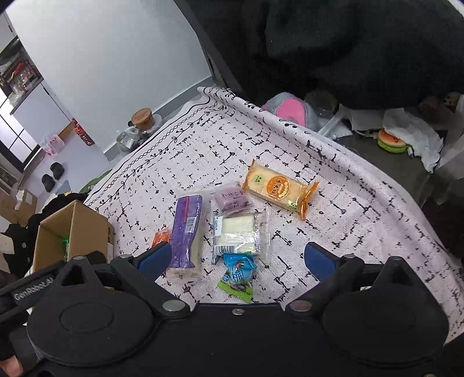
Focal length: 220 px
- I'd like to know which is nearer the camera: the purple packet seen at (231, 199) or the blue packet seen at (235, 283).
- The blue packet is nearer.
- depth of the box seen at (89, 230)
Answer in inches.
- 11 inches.
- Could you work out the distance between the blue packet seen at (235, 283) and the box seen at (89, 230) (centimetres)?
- 24 centimetres or so.
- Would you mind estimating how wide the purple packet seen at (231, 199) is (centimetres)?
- My estimate is 4 centimetres.
